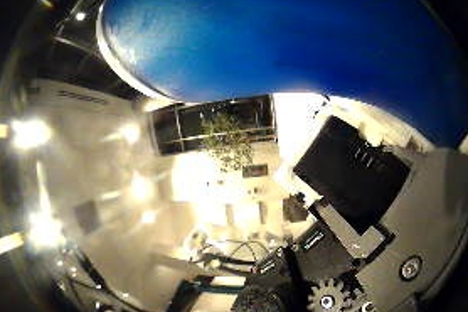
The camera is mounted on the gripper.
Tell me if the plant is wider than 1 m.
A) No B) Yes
A) No
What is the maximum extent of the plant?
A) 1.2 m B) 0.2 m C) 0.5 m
A) 1.2 m
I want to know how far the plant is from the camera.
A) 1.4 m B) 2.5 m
B) 2.5 m
